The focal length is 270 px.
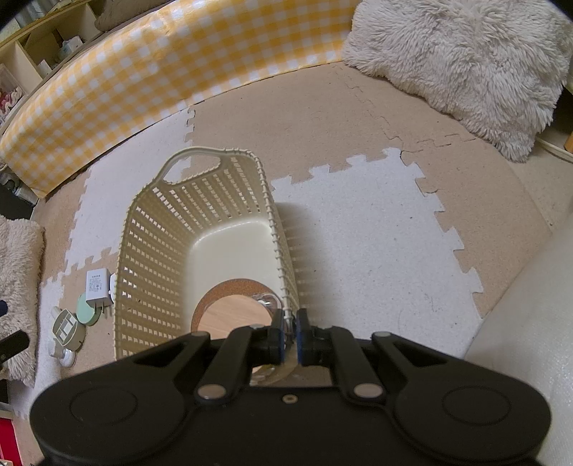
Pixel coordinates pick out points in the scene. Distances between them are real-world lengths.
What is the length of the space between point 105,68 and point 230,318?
1.550 feet

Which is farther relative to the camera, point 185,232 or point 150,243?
point 185,232

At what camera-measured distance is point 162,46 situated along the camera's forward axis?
0.305 meters

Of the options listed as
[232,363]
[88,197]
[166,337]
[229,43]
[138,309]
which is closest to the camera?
[232,363]

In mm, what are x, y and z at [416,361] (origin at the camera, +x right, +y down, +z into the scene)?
(37, 34, 69)

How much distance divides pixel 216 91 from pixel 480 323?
1.813 feet

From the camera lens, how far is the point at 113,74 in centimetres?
31.5

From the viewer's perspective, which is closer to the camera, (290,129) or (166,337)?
(166,337)

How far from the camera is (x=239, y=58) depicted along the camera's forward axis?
1.270 feet

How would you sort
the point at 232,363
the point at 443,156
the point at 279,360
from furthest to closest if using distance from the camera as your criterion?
the point at 443,156 → the point at 279,360 → the point at 232,363

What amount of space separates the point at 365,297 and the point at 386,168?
154 mm

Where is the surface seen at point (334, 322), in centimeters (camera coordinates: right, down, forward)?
(3.7, 6.4, 22.8)

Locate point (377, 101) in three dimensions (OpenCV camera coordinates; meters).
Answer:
(0.127, -0.222, 0.344)

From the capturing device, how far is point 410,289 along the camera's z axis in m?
0.224

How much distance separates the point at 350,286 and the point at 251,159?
141 mm

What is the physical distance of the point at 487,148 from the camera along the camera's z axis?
0.886 feet

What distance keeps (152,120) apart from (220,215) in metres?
0.357

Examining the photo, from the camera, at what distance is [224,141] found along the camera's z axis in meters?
0.372

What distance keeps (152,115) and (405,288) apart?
1.778 ft

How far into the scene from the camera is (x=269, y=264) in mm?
263

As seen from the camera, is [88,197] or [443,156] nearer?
[443,156]

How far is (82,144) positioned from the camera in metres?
0.423

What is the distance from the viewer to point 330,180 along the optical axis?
0.296 meters
